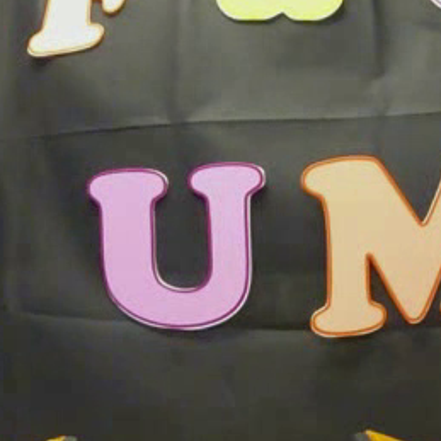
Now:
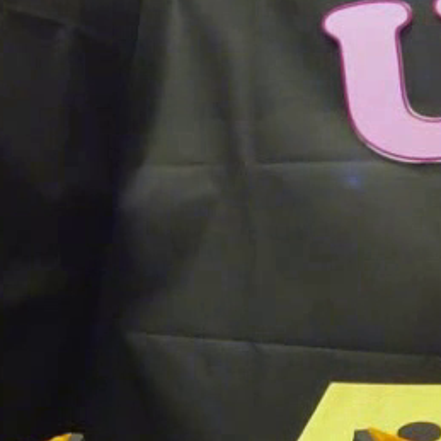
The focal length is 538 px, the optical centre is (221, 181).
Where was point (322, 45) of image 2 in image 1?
[85, 207]
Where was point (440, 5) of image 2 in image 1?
[194, 180]
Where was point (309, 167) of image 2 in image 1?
[66, 321]
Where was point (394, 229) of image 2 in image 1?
[130, 388]
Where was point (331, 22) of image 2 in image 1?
[94, 187]
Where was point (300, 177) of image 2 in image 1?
[47, 331]
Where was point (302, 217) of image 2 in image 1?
[47, 368]
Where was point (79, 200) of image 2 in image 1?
out of view
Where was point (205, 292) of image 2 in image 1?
out of view
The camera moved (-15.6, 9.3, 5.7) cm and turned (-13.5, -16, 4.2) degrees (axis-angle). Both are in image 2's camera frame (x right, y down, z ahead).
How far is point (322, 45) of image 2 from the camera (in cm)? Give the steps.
Match in image 1: (85, 207)
Lens distortion: too large to triangulate
Depth by eye ≈ 85.0 cm
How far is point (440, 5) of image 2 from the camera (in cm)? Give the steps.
Match in image 1: (194, 180)
Lens distortion: too large to triangulate
Depth by eye ≈ 74.5 cm
